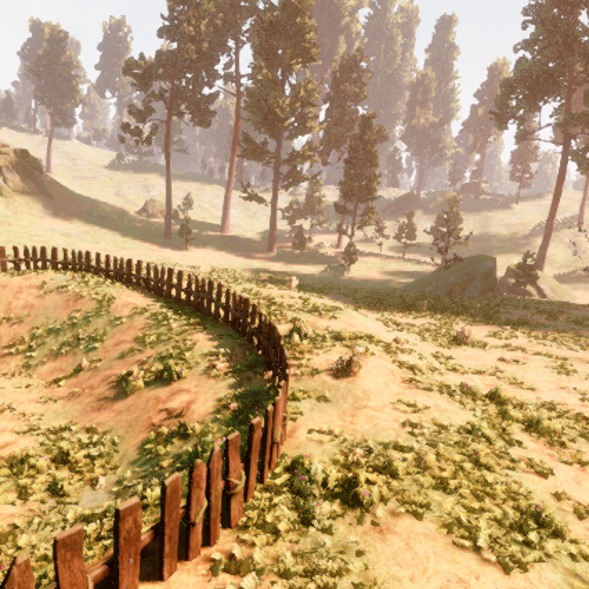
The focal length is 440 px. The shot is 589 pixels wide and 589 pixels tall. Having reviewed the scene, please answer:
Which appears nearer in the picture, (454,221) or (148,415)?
(148,415)

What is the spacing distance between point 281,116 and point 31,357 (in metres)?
40.6

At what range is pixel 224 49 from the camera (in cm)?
6088

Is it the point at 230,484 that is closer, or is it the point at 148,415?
the point at 230,484

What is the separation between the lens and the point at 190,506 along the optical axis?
5203mm

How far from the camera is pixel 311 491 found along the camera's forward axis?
6.80 metres

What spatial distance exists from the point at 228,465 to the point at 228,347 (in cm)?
770

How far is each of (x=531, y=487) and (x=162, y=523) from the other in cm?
663

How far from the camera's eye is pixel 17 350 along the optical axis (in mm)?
15517

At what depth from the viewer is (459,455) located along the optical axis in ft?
28.5

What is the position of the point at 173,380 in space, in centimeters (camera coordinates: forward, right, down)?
(1182, -334, 238)

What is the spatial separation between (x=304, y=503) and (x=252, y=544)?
1.22 meters

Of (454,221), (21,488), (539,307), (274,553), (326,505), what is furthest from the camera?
(454,221)

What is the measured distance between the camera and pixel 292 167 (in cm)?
5696

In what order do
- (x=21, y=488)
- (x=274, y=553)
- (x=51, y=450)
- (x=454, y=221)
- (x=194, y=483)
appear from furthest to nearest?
(x=454, y=221) > (x=51, y=450) > (x=21, y=488) > (x=274, y=553) > (x=194, y=483)

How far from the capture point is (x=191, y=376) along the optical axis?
39.3ft

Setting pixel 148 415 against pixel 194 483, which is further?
pixel 148 415

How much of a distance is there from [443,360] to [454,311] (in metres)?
12.1

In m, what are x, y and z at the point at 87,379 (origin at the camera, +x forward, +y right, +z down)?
(13.46, -6.59, 2.71)

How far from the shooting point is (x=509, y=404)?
12.2 m

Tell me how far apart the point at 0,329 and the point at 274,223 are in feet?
132

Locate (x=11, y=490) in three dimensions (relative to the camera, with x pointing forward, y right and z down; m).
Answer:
(8.20, -5.62, 3.89)

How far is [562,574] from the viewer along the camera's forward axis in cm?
596
